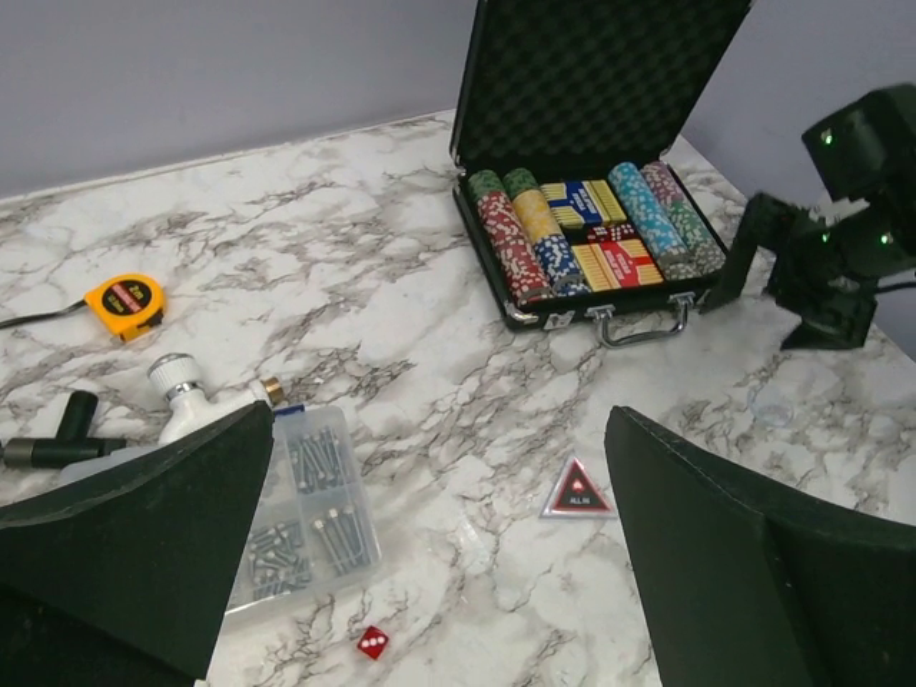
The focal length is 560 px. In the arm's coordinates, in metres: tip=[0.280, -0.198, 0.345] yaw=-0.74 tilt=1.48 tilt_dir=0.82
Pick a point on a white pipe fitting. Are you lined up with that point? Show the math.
White pipe fitting: pixel (176, 378)
Going straight down, the gripper lands at: (372, 622)
Offset right in the image ≈ -0.174 m
Offset up in the image ≈ 0.167 m
Image right, in the arm's axes = (cos(yaw), sin(yaw)) = (cos(-0.74), sin(-0.74)) = (0.738, -0.674)
Image up, in the arm's axes = (-sin(yaw), cos(yaw)) = (0.674, 0.738)
Move = offset right × image right + offset up × image up = -0.174 × (0.738, -0.674) + 0.167 × (0.674, 0.738) = (-0.016, 0.241) m
Goal = tip + move = (0.280, -0.198) + (-0.016, 0.241) = (0.264, 0.043) m
Distance to move = √((-0.016)² + 0.241²) = 0.242 m
Lined up (within 0.02 m)? 0.242 ≥ 0.02, so no
